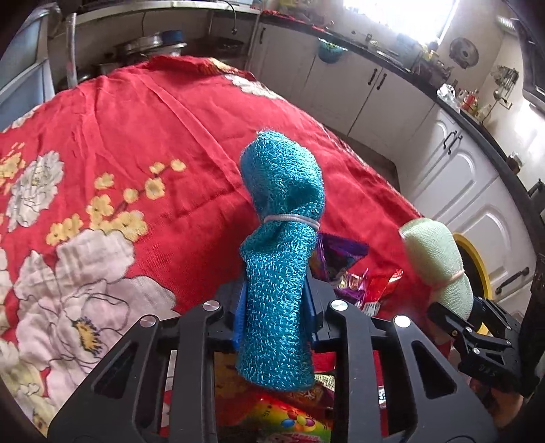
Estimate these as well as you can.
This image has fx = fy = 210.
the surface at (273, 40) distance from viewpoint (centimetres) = 99.6
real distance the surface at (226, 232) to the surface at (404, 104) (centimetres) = 142.2
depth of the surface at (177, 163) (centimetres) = 18.4
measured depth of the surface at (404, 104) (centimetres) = 100.4
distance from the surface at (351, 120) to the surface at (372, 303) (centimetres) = 141.1
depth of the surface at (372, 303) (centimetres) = 13.9
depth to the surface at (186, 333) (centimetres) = 6.2
